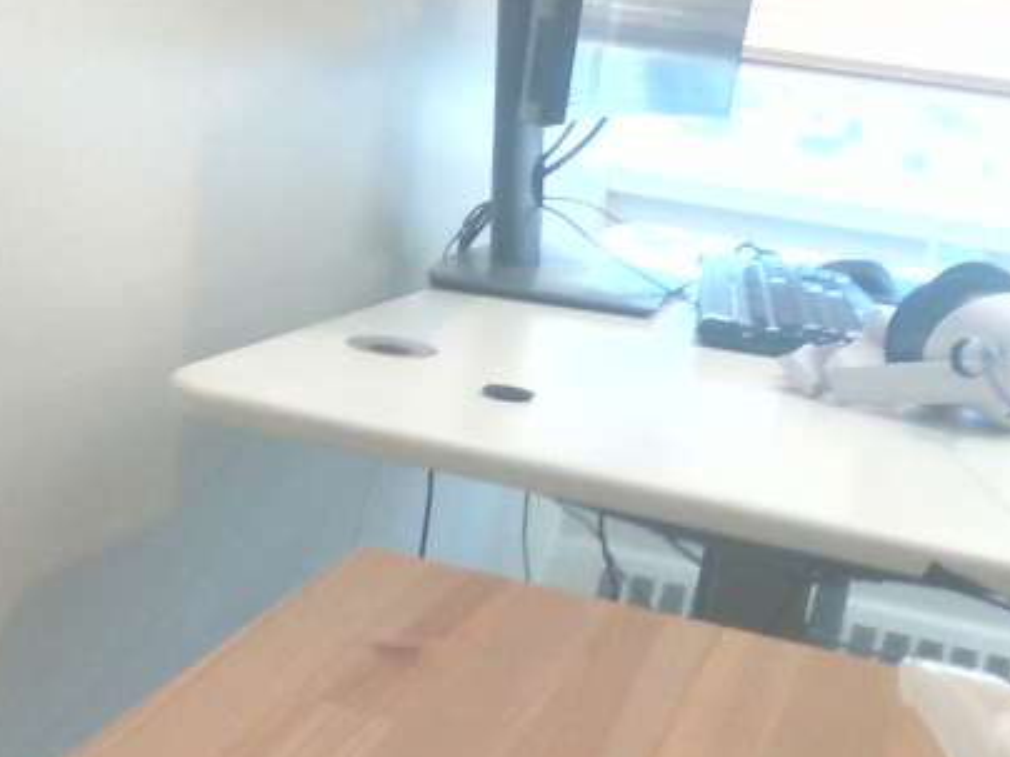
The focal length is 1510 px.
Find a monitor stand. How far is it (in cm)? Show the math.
Pixel: (598, 283)
Endpoints: (442, 259), (667, 292)
Apparent span = √((667 - 442)² + (292 - 259)²) = 227 px
Physical span ≈ 23.1 cm
Depth = focal length × physical span / apparent span = 1510 × 23.1 / 227 = 153.7 cm
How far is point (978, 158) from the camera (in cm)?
218.2
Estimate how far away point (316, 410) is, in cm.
94.0
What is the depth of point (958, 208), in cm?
221.4
